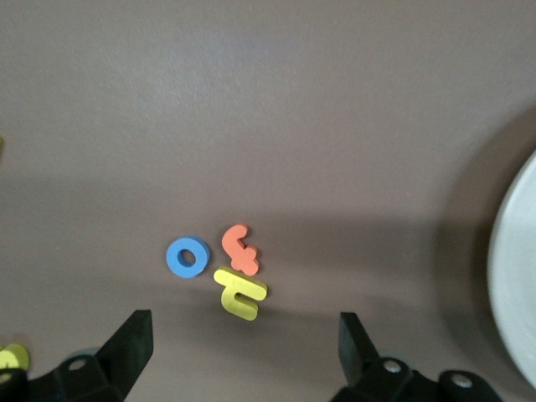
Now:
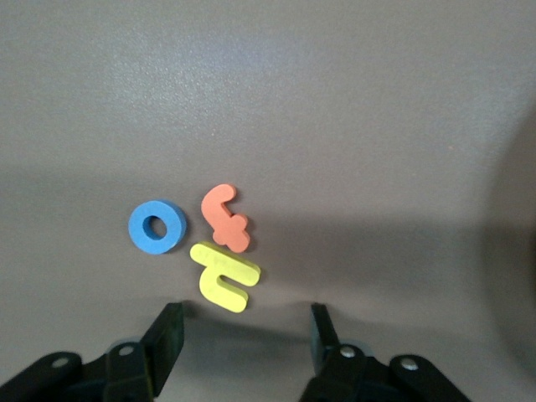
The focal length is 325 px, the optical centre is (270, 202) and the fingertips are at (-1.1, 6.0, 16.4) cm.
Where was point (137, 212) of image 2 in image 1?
[172, 246]
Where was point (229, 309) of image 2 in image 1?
[244, 318]
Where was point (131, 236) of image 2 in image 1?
[168, 265]
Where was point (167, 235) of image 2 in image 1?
[195, 263]
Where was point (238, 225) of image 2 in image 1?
[250, 255]
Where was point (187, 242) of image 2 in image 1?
[210, 267]
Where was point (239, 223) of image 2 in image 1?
[251, 253]
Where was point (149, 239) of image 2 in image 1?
[182, 267]
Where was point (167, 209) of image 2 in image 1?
[196, 244]
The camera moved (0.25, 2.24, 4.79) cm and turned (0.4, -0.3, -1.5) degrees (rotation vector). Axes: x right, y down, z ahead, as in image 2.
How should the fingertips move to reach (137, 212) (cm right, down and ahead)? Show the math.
Match in image 1: (172, 246)
Lens distortion: small
Without the rotation = (172, 246) rotated by (-0.4, 0.3, 1.5) degrees = (173, 246)
Disparity in x = 173 − 137 = 36 px
Pixels from centre = 173 − 270 = -97 px
Depth = (focal length × move right − pixels from centre × move ahead) / disparity = (325 × 0.25 − (-97) × 4.79) / 36 = (81.25 − (-464.63)) / 36 = 545.88 / 36 = 15.2 cm
Right of the camera = (x − centre x) × depth / focal length = (137 − 270) × 15.2 / 325 = -6.2 cm
Down from the camera = (y − centre y) × depth / focal length = (212 − 202) × 15.2 / 325 = 0.5 cm
From the fingertips = (right, down, depth) − fingertips = (-6.2, 0.5, 15.2) − (-1.1, 6.0, 16.4) = (-5.1, -5.5, -1.2) cm
Would the fingertips close on that exact spot? no
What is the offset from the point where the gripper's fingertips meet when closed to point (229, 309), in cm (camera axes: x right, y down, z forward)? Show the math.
Match in image 1: (244, 318)
Lens distortion: small
Without the rotation = (244, 318) rotated by (-0.4, 0.3, 1.5) degrees = (243, 320)
Disparity in x = 243 − 229 = 14 px
Pixels from centre = 243 − 270 = -27 px
Depth = (focal length × move right − pixels from centre × move ahead) / disparity = (325 × 0.25 − (-27) × 4.79) / 14 = (81.25 − (-129.33)) / 14 = 210.58 / 14 = 15.0 cm
Right of the camera = (x − centre x) × depth / focal length = (229 − 270) × 15.0 / 325 = -1.9 cm
Down from the camera = (y − centre y) × depth / focal length = (309 − 202) × 15.0 / 325 = 4.9 cm
From the fingertips = (right, down, depth) − fingertips = (-1.9, 4.9, 15.0) − (-1.1, 6.0, 16.4) = (-0.8, -1.1, -1.4) cm
Would the fingertips close on that exact spot? maybe
